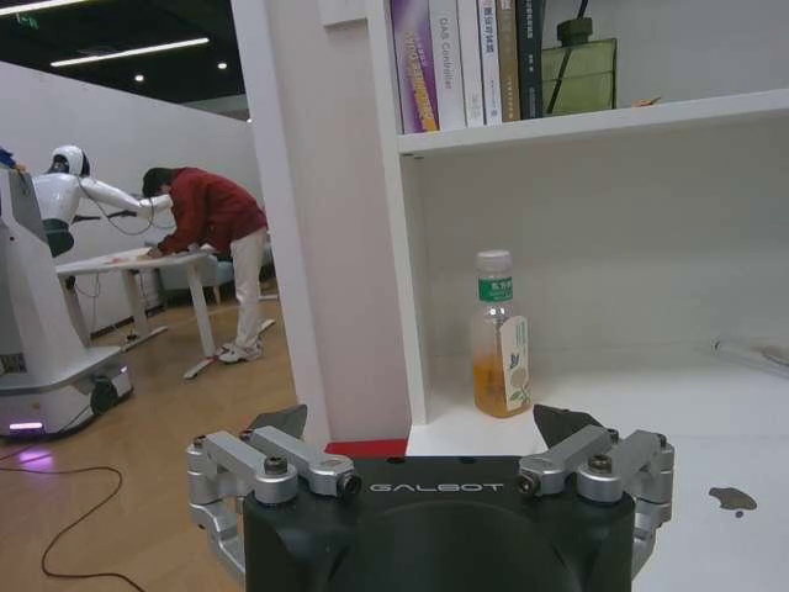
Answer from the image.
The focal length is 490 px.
How about the juice bottle, does it exceed 1.1 inches across? (yes/no)

Yes

In the real world, how long is the juice bottle (inches)? Round it. Tell me briefly.

Looks like 8 inches.

What depth would a depth sensor at the camera report for the juice bottle (inches)? Round it. Tell me briefly.

I'd estimate 22 inches.

